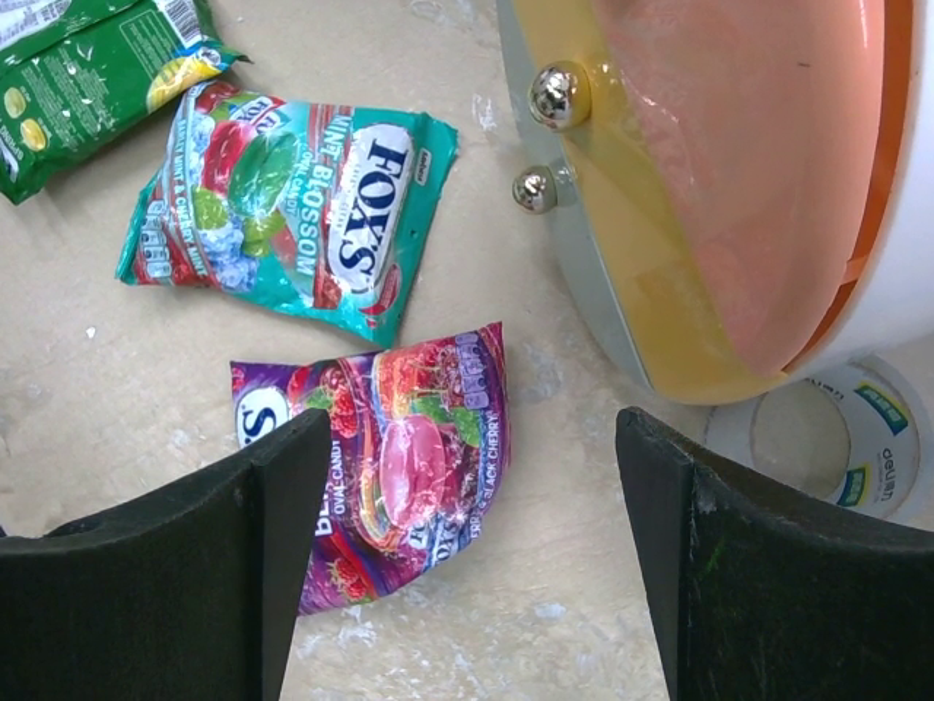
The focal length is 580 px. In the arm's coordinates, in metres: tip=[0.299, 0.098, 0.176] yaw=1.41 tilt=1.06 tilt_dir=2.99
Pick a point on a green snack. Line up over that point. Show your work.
Green snack: pixel (89, 66)
Going straight down, the gripper lands at: (476, 436)
Error right in the image ≈ -0.215 m
Error up in the image ≈ 0.203 m
Image right, in the arm's axes = (cos(yaw), sin(yaw)) = (cos(1.41), sin(1.41)) = (0.160, 0.987)
Image up, in the arm's axes = (-sin(yaw), cos(yaw)) = (-0.987, 0.160)
Move = error right × image right + error up × image up = -0.215 × (0.160, 0.987) + 0.203 × (-0.987, 0.160) = (-0.235, -0.180) m
Target = tip + move = (0.299, 0.098) + (-0.235, -0.180) = (0.064, -0.082) m
Distance to move = √((-0.235)² + (-0.180)²) = 0.296 m
Already lined up (within 0.02 m)? 0.296 ≥ 0.02, so no
